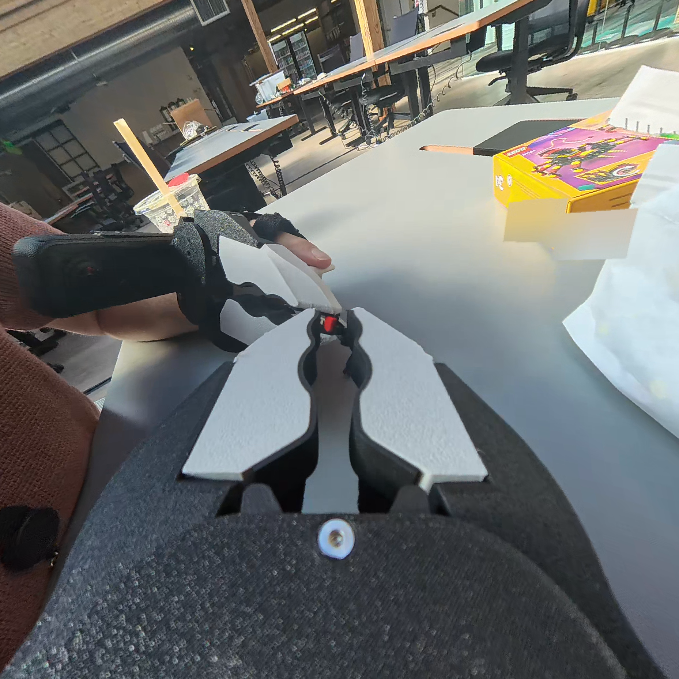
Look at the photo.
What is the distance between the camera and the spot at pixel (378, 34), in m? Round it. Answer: 3.55 meters
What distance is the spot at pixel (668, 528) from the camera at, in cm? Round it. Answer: 12 centimeters
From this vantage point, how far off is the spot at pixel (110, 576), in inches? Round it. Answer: 2 inches
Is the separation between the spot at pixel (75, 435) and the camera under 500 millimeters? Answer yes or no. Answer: yes
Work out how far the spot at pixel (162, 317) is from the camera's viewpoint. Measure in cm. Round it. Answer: 33 centimeters
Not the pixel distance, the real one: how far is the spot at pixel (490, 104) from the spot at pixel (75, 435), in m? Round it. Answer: 4.09 meters
